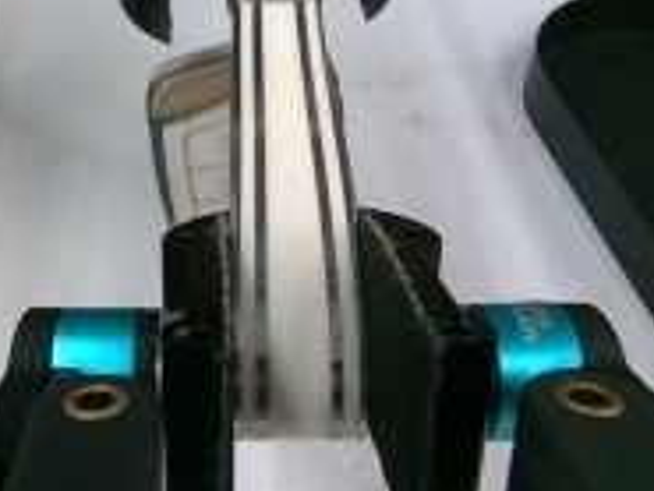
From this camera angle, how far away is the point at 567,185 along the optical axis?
1.271 ft

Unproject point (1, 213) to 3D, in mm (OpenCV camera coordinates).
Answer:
(-156, -15, 351)

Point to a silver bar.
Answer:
(288,181)

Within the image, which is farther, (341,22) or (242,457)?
(341,22)

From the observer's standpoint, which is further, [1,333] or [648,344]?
[648,344]

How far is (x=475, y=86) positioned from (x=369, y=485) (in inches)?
9.92

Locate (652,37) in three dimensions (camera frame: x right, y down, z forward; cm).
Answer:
(18.8, -12.2, 48.1)

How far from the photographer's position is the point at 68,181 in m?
0.370

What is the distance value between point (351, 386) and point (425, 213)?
28.7 cm

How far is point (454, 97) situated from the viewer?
0.434 m

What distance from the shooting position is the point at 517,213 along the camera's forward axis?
1.221 feet

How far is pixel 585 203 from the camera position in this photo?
0.373 metres

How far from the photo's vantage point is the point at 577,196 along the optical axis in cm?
38.0

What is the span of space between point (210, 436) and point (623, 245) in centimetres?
30.4

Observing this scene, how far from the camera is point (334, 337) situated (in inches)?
3.35

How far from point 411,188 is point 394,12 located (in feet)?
0.553

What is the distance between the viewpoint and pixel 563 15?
452mm
